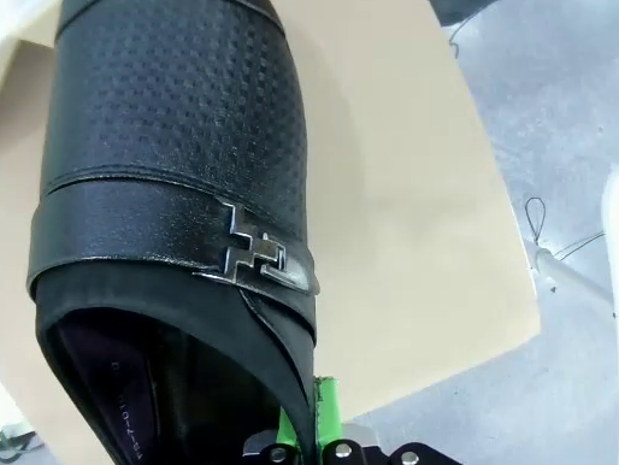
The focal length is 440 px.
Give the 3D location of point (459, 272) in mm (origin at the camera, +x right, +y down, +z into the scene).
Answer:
(134, 35, 375)

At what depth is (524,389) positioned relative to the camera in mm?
1392

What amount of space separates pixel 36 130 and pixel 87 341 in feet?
1.100

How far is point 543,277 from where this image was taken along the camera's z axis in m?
1.296

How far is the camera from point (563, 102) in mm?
1173

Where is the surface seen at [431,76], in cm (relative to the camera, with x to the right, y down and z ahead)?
(9.9, -12.9, 33.5)

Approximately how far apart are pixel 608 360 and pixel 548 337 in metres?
0.340

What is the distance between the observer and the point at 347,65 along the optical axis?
334 mm

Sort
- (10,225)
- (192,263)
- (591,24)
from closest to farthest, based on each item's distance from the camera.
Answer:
1. (192,263)
2. (10,225)
3. (591,24)

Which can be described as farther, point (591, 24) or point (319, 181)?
point (591, 24)

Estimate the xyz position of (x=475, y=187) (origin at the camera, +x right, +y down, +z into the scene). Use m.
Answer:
(0.141, -0.040, 0.357)

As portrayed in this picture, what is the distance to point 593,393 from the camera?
139.5 cm

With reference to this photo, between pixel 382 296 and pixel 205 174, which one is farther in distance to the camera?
pixel 382 296

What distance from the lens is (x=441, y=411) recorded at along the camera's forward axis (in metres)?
1.414

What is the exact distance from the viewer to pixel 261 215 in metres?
0.111

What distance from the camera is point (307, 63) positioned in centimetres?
33.5

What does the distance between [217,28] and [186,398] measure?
11.3cm

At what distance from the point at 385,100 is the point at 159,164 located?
0.276 metres

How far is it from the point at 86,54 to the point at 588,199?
4.914 feet

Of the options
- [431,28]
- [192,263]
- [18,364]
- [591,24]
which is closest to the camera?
[192,263]

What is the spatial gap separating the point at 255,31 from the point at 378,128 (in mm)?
236

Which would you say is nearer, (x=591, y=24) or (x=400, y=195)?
(x=400, y=195)

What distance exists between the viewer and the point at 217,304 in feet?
0.311
